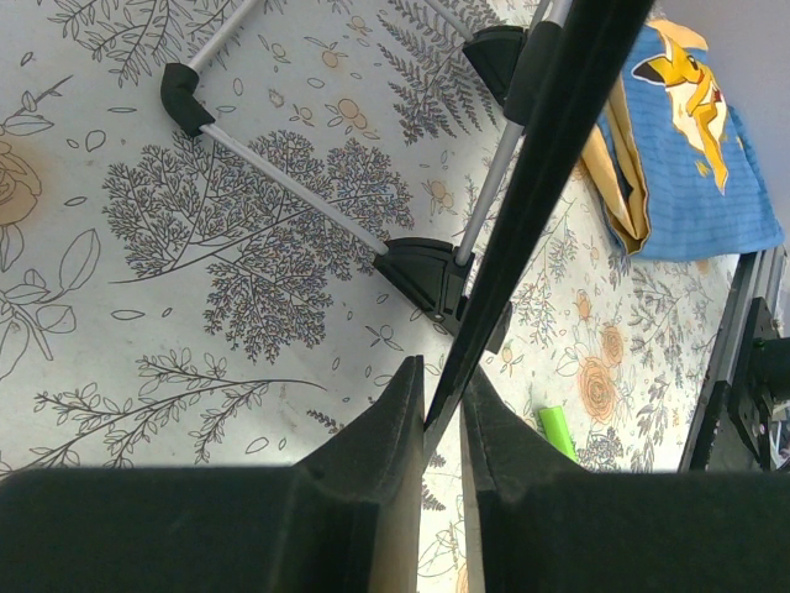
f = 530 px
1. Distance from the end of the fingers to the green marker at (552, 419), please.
The fingertips are 15.6 cm from the green marker at (552, 419).
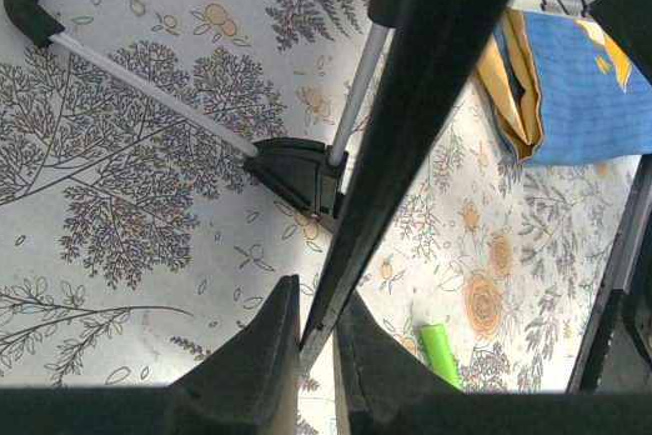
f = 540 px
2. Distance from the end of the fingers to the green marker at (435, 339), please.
The fingertips are 15.1 cm from the green marker at (435, 339).
